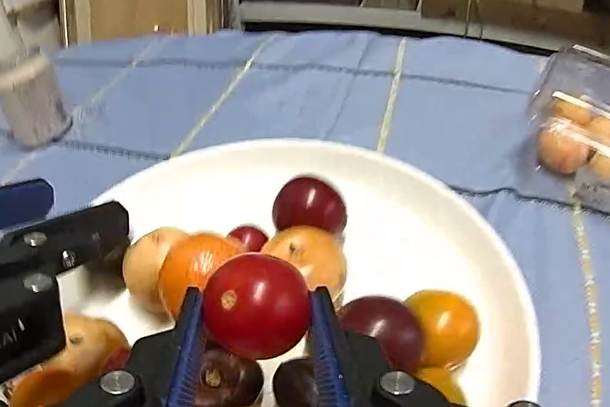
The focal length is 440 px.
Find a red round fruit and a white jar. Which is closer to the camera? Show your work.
Red round fruit: at (255, 305), depth ≈ 10.8 cm
White jar: at (27, 105), depth ≈ 36.9 cm
Comparison: 10.8 < 36.9
Answer: red round fruit
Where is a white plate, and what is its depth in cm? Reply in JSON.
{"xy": [445, 194], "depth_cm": 22.8}
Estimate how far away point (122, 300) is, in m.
0.235
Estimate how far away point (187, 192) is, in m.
0.278
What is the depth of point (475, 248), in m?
0.205
